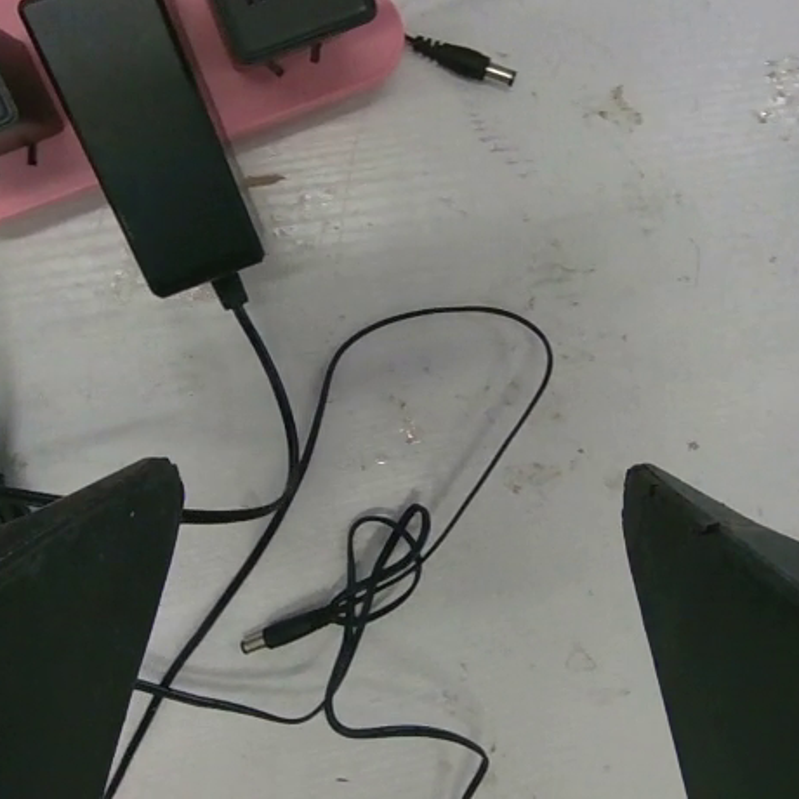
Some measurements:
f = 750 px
(1) If this photo were printed on thin paper and viewed through the back against a light, would the long black adapter at 143,131 appear to the right or left of the pink socket block at 341,73?
Solution: right
(2) If the camera were pointing due north, would the long black adapter at 143,131 be east or west of the pink socket block at 341,73?
Solution: west
